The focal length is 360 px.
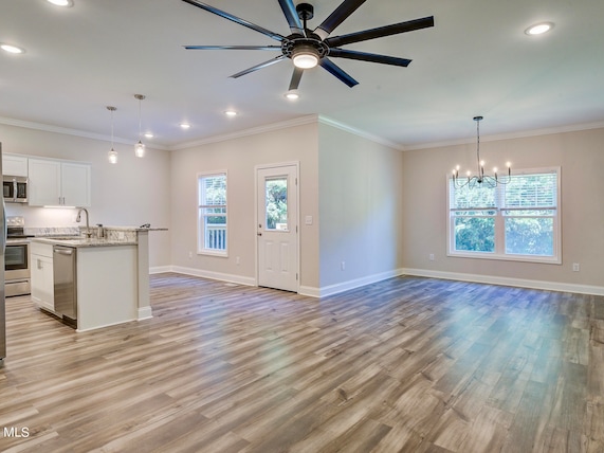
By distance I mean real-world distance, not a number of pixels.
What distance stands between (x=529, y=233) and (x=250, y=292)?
504 centimetres

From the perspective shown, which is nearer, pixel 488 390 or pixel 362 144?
pixel 488 390

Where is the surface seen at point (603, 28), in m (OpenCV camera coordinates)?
(2.46, -1.62, 2.88)

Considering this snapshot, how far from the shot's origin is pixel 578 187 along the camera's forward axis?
19.2 feet

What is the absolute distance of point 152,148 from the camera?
794 cm

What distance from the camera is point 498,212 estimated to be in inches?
261

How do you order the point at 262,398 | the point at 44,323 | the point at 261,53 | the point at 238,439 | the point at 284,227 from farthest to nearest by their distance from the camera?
1. the point at 284,227
2. the point at 44,323
3. the point at 261,53
4. the point at 262,398
5. the point at 238,439

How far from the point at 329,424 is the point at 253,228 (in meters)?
4.64

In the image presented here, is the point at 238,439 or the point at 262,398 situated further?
the point at 262,398

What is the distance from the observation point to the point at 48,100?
16.3 ft

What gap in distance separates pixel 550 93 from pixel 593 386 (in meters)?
3.49

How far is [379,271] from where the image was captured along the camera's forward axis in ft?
23.1

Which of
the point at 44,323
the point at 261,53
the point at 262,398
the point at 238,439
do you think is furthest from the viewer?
the point at 44,323

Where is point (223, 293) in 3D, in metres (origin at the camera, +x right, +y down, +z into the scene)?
(-1.25, 1.08, 5.85)

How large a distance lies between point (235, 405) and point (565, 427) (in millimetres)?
2022

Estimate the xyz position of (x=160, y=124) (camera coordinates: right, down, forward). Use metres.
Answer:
(-2.41, -1.74, 6.21)

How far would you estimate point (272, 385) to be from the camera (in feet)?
8.71

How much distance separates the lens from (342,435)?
6.71ft

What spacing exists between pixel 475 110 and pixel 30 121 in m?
7.06

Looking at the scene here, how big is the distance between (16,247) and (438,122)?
22.4ft

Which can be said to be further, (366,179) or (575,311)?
(366,179)

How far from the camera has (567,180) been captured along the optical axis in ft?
19.5

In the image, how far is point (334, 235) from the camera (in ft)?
19.4
